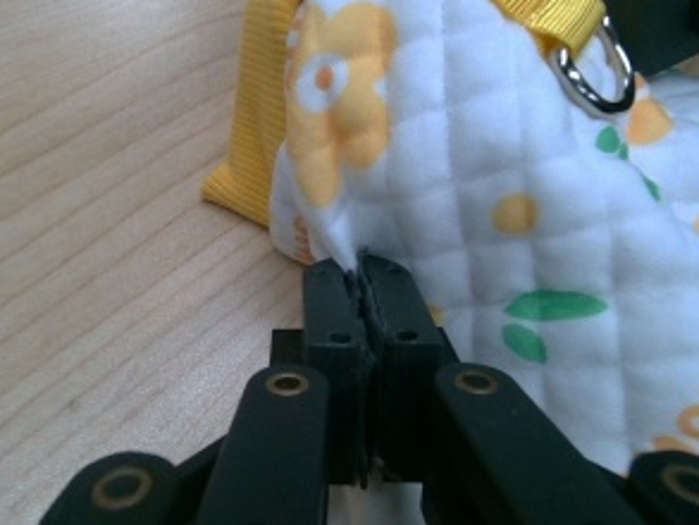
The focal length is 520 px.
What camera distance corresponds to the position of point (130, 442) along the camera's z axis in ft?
0.316

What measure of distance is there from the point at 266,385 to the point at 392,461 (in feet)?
0.084

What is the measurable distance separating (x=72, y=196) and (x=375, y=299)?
81mm

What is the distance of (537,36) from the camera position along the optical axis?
8.7 cm

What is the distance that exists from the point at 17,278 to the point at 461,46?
0.099m

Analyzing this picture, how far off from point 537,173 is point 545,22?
0.080 feet

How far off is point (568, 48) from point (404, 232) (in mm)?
39

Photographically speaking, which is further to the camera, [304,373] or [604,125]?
[604,125]

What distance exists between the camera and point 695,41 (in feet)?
0.368

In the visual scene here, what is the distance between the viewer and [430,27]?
0.089m

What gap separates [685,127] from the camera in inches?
4.03

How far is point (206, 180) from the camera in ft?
0.413

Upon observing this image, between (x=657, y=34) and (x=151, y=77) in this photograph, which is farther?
(x=151, y=77)

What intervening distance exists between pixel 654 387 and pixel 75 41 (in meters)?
0.158

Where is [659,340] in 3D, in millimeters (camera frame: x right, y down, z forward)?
(49, 12, 87)

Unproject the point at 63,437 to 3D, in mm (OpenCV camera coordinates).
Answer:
(-55, 34, 94)

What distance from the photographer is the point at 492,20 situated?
0.087 m

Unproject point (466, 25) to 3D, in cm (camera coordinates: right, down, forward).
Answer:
(1.9, -3.9, 8.8)

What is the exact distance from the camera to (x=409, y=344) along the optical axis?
7.2cm

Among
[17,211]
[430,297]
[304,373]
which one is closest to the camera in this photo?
[304,373]

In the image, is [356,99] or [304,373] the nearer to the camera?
[304,373]

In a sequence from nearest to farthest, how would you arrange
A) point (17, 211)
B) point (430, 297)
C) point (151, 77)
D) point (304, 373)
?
point (304, 373) < point (430, 297) < point (17, 211) < point (151, 77)

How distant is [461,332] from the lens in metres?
0.090
